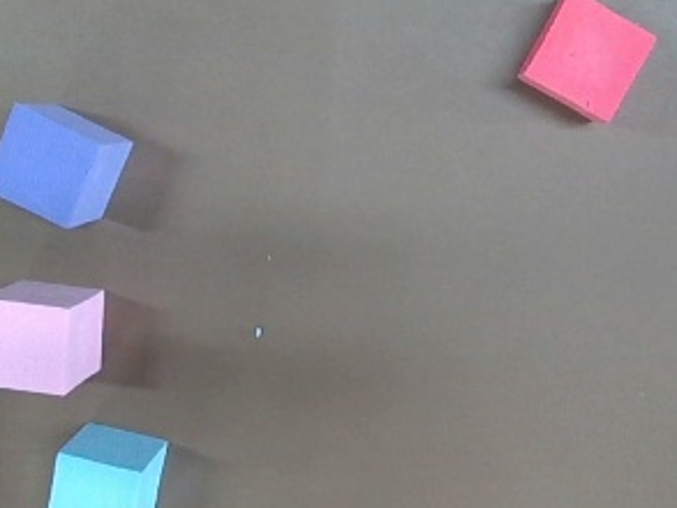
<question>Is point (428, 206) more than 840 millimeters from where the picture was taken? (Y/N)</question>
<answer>N</answer>
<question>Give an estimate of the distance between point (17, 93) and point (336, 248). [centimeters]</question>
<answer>24 centimeters</answer>
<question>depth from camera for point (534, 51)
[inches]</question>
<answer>21 inches</answer>
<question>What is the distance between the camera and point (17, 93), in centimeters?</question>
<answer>64 centimeters</answer>
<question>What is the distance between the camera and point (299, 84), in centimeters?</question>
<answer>61 centimeters</answer>
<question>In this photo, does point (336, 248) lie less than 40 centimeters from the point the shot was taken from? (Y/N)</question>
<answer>N</answer>
